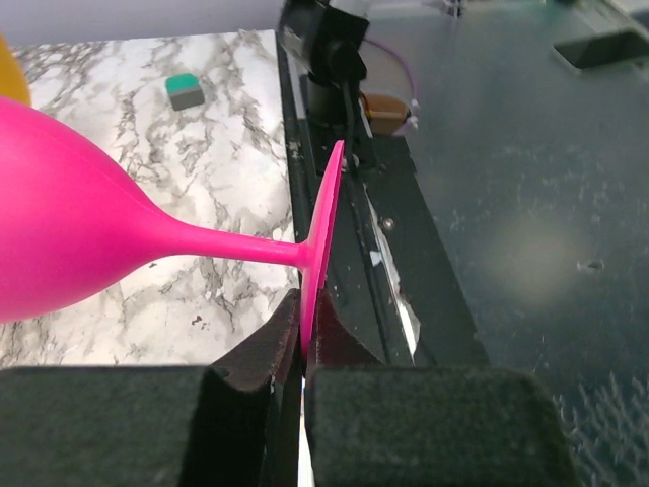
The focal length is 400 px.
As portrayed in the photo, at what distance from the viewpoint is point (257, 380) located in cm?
6.7

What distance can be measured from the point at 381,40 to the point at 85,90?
0.448m

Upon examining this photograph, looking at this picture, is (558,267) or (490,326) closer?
(490,326)

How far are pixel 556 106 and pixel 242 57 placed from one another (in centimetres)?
45.7

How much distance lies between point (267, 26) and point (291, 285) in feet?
1.758

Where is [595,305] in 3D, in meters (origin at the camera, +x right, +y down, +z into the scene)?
(0.245, 0.052, 0.359)

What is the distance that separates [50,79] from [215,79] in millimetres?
242

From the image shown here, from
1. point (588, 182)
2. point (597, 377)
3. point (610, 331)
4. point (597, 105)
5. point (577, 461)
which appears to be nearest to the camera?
point (577, 461)

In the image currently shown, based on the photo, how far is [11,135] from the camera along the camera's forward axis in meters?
0.108

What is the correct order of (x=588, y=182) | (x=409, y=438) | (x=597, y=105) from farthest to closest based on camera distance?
(x=597, y=105) → (x=588, y=182) → (x=409, y=438)

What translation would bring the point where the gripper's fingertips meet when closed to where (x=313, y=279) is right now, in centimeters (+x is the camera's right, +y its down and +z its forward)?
(0.3, -0.9, -2.9)

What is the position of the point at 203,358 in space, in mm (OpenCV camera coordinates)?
(-104, 92, 330)

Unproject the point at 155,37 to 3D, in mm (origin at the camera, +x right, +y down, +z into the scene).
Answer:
(-294, -361, 672)

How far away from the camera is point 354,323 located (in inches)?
13.81

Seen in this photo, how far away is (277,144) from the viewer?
48.8 centimetres

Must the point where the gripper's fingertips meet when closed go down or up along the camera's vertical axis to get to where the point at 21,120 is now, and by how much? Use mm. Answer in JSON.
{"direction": "up", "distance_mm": 56}

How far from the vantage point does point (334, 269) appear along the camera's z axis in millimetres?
383

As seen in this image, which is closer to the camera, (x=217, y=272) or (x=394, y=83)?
(x=217, y=272)

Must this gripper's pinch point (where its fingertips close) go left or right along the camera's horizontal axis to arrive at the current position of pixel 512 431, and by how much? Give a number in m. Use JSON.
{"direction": "right", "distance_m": 0.021}

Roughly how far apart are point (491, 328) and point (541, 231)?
5.22 inches

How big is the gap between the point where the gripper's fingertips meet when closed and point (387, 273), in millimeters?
237

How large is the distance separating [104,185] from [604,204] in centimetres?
48.6

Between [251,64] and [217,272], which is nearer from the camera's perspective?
[217,272]

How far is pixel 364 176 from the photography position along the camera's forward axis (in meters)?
0.451

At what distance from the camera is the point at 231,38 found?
0.643 metres

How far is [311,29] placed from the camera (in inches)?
14.95

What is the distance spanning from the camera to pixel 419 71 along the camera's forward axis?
0.578m
